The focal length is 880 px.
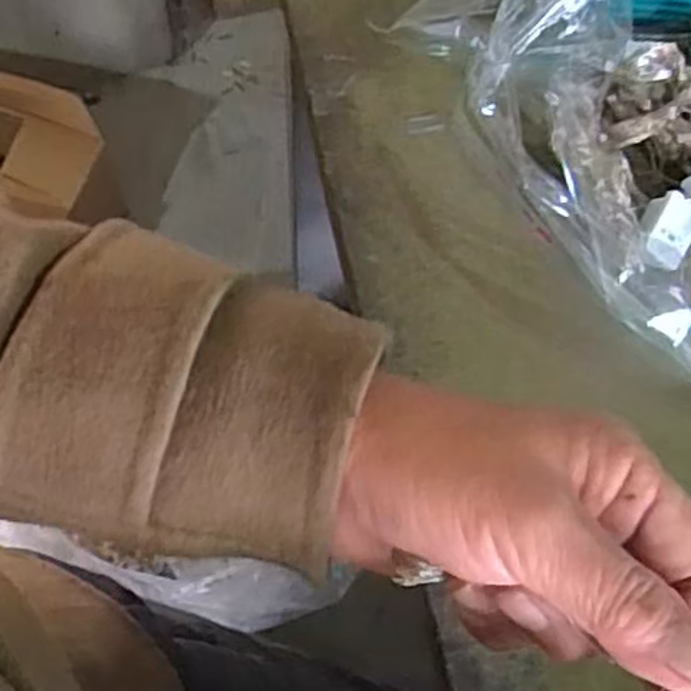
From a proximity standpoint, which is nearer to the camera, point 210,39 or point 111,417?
point 111,417

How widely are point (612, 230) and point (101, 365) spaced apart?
20.4 cm

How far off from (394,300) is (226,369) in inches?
5.36

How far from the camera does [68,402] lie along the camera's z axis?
0.804 ft

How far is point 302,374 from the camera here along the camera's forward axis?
0.242m

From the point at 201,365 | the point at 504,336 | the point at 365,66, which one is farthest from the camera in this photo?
the point at 365,66

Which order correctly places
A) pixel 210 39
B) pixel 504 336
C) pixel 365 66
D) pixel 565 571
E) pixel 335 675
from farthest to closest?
pixel 210 39 → pixel 335 675 → pixel 365 66 → pixel 504 336 → pixel 565 571

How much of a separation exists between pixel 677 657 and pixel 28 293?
7.88 inches

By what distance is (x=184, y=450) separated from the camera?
0.245 m

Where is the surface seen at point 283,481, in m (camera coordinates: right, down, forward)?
(-0.017, 0.037, 0.236)

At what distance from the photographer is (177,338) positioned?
0.243m

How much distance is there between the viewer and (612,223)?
1.132 ft

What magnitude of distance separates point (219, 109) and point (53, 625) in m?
1.013

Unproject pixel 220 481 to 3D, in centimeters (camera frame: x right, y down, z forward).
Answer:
(-3.4, 3.8, 24.0)

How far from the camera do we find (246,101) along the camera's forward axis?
1278mm

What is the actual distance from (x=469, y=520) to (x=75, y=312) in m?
0.125

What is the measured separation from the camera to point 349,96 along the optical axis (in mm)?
409

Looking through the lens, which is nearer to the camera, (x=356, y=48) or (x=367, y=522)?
(x=367, y=522)

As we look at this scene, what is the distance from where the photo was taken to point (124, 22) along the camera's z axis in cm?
116.6

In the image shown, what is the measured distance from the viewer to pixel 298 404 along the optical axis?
0.235 m

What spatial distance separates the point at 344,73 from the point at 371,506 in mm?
248

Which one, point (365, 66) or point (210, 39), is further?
point (210, 39)

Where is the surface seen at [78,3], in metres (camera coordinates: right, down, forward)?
(-0.336, -0.429, 1.128)
